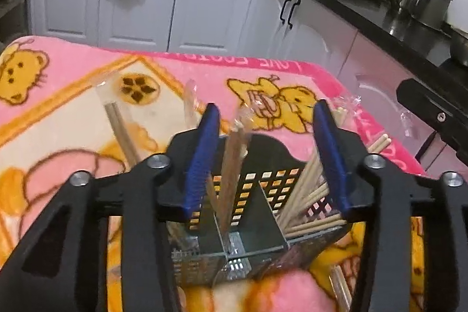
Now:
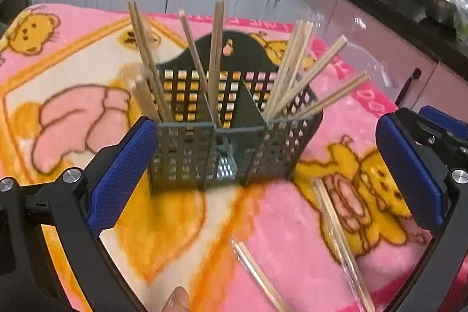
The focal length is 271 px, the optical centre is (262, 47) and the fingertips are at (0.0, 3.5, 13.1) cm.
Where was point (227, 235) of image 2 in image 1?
out of view
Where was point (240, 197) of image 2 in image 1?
[252, 293]
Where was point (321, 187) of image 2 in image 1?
[339, 274]
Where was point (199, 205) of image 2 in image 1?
[206, 304]
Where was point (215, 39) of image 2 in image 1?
[228, 154]
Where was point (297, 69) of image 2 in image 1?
[318, 174]
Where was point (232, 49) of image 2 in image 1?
[246, 152]
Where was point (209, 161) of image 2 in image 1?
[219, 273]
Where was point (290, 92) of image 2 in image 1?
[310, 196]
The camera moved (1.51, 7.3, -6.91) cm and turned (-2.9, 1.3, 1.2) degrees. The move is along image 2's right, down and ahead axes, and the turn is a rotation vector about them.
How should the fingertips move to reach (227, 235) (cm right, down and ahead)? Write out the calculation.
Match in image 1: out of view, so can't triangulate
Depth by eye ≈ 22.5 cm
Right of the camera ≈ -3.5 cm
Down from the camera ≈ 19.2 cm
From the fingertips = (right, down, depth) − fingertips = (-3.5, 19.2, 22.5) − (0.0, 3.5, 13.1) = (-3.5, 15.7, 9.4) cm
Is that point where the fingertips would close? no
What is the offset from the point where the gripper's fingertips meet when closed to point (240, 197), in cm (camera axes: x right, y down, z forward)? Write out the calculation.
Match in image 1: (252, 293)
Lens distortion: too large to triangulate
Depth by eye ≈ 27.2 cm
Right of the camera ≈ -2.5 cm
Down from the camera ≈ 17.1 cm
From the fingertips = (right, down, depth) − fingertips = (-2.5, 17.1, 27.2) − (0.0, 3.5, 13.1) = (-2.5, 13.6, 14.1) cm
Is that point where the fingertips would close? no
